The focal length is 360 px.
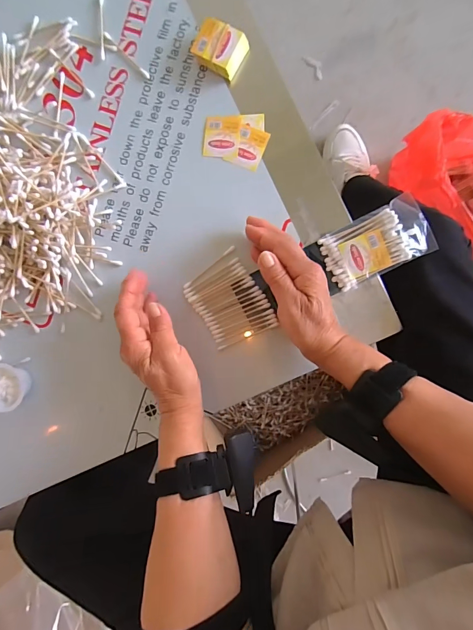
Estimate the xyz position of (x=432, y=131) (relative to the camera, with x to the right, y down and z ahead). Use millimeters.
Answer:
(318, -298, 581)

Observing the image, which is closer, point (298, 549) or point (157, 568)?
point (157, 568)

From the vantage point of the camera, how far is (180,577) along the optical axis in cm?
27.7

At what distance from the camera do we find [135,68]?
0.403m

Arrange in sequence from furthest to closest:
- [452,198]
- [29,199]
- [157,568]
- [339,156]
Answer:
[339,156]
[452,198]
[29,199]
[157,568]

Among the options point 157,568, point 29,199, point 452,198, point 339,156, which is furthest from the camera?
point 339,156

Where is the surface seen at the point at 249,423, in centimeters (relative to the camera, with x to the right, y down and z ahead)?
(3.0, 24.6, 81.4)

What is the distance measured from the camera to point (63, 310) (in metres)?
0.418

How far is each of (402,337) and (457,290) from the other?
0.070m

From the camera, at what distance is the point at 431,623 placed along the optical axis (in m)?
0.188

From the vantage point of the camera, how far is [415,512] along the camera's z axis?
0.289m

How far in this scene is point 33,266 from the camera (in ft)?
1.348

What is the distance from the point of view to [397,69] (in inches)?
32.16

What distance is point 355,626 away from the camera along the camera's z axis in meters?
0.203

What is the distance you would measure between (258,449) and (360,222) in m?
0.605

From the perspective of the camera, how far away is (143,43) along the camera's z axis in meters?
0.402

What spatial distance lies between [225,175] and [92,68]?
199 mm

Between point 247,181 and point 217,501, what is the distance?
0.327 meters

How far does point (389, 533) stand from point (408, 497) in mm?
41

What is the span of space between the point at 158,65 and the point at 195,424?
1.285ft

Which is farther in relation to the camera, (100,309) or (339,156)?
(339,156)

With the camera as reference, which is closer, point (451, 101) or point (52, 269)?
point (52, 269)

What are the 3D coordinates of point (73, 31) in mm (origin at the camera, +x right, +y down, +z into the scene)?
(-187, -324, 408)
